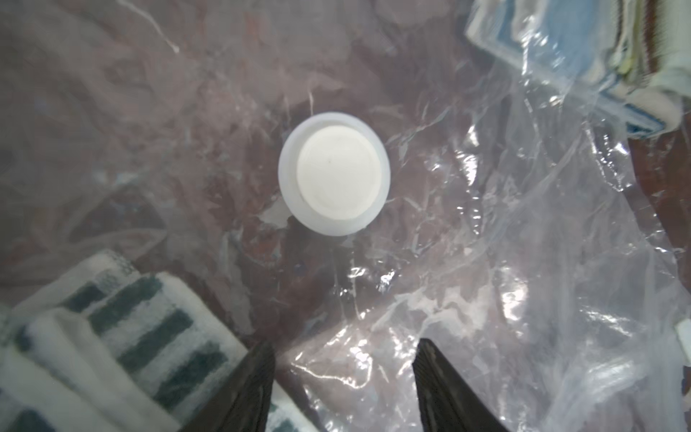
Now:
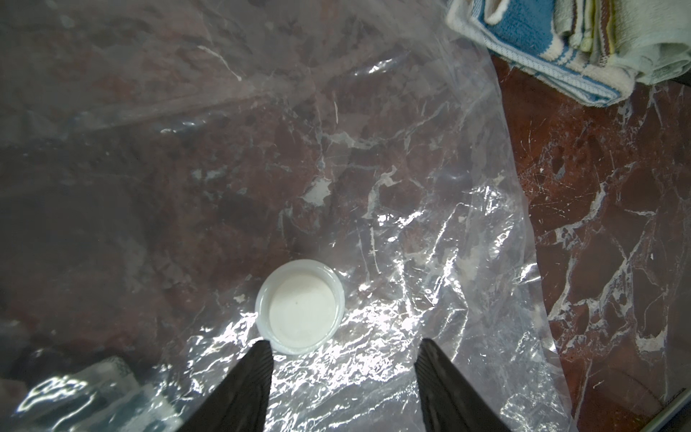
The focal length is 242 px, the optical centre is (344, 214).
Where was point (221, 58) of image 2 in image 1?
[149, 20]
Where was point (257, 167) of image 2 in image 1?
[194, 171]
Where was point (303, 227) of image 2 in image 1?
[257, 256]
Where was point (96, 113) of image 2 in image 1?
out of view
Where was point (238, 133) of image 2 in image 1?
[168, 122]
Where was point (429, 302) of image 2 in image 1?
hidden
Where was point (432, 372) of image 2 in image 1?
on the gripper
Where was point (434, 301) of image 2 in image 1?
hidden
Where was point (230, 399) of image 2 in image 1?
on the gripper
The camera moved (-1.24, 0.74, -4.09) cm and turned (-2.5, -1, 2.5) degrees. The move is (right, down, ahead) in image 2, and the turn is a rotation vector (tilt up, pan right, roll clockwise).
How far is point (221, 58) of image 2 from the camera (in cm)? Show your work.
Same point in image 1: (149, 20)
Lens distortion: small, but non-square pixels can throw off triangulation
Estimated depth ~ 14.1 cm
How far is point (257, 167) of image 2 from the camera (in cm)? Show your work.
Same point in image 1: (194, 171)
Lens distortion: small
Corrected for the turn = (194, 171) rotated by (2.5, 1, -2.5) degrees = (197, 167)
Shift in x = 197 - 257 = -60 px
Pixels from centre = 197 - 344 = -147 px
Depth = (focal length * move right - pixels from centre * move ahead) / shift = (242 * (-1.24) - (-147) * (-4.09)) / (-60) = (-300.08 - 601.23) / (-60) = -901.31 / (-60) = 15.0 cm
